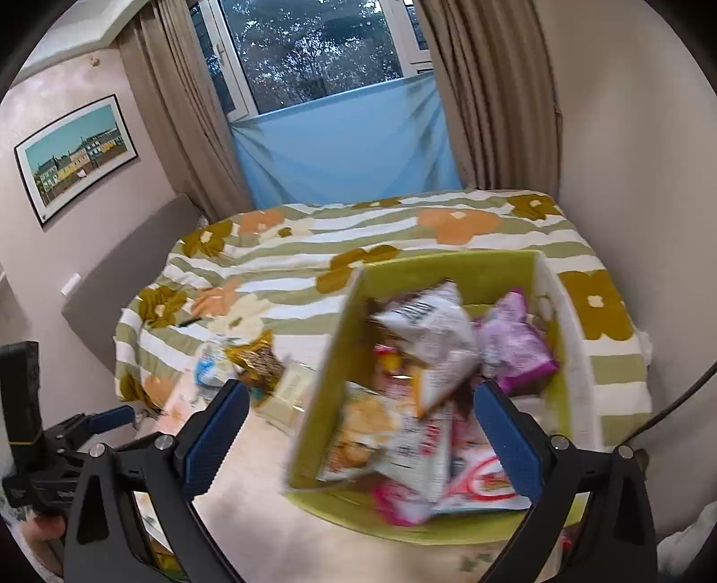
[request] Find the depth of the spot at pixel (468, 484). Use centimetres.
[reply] 17.2 cm.
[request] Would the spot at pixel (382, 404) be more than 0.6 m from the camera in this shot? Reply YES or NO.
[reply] NO.
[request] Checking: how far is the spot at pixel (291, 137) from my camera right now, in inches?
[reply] 52.8 in.
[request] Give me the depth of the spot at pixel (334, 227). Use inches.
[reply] 44.9 in.
